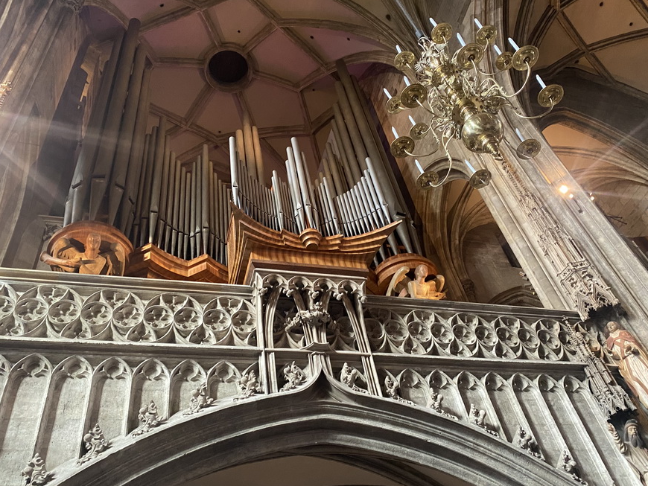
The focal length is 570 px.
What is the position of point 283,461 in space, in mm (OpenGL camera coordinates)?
(-359, -1933, -5062)

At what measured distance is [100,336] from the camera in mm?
4049

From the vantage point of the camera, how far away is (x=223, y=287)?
470cm

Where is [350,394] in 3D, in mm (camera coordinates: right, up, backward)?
(193, -1104, -4190)

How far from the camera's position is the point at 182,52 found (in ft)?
37.4

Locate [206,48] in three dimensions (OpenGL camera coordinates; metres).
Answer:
(-2.36, 3.92, -11.49)

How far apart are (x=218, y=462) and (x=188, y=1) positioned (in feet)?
30.6

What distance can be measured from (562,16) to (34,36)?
8647 millimetres

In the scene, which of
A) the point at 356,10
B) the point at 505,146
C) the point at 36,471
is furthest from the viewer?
the point at 356,10

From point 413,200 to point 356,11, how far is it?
12.0 ft

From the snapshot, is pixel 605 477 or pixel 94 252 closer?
pixel 605 477

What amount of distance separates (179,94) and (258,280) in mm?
8209

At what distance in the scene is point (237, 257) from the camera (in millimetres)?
5428

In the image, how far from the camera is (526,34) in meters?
9.26

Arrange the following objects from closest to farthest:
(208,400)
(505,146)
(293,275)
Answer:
(208,400) < (293,275) < (505,146)

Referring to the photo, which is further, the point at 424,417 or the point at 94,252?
the point at 94,252

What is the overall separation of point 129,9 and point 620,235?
8.97 metres

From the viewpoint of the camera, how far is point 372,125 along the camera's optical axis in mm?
10192

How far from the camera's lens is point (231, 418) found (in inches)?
151

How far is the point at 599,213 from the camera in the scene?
20.4ft

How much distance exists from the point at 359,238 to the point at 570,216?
2394mm

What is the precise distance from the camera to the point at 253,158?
832 centimetres

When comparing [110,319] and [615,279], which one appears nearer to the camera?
[110,319]
